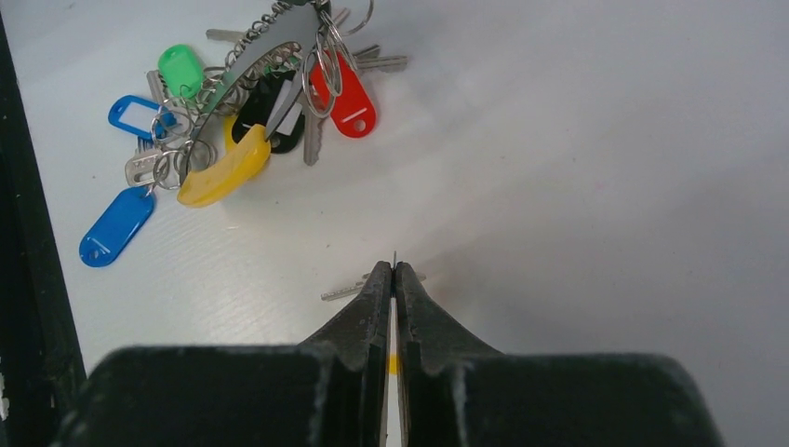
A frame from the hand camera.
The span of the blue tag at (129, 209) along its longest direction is 5.0 centimeters.
